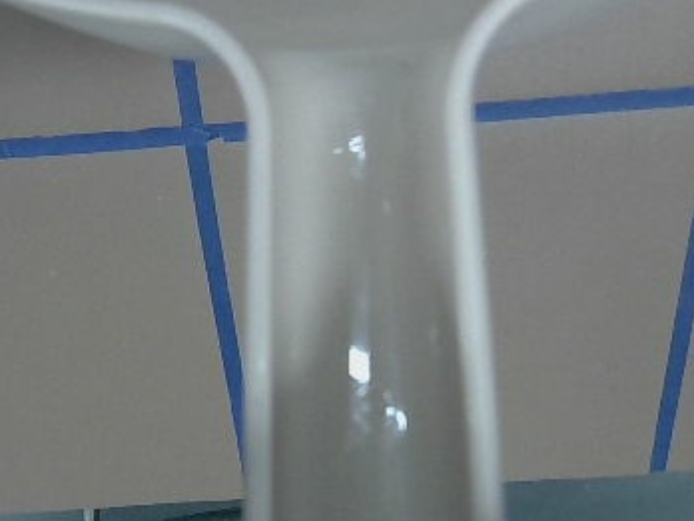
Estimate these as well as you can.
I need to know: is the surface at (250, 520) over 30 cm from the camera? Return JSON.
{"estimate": false}

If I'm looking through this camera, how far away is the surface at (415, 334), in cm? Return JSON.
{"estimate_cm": 12.9}

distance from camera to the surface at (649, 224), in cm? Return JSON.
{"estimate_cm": 45.7}

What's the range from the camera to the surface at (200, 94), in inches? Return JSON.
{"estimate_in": 16.0}

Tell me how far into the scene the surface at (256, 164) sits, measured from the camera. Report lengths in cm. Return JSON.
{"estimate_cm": 12.8}

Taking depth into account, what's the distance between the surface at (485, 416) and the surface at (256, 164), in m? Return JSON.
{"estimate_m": 0.045}

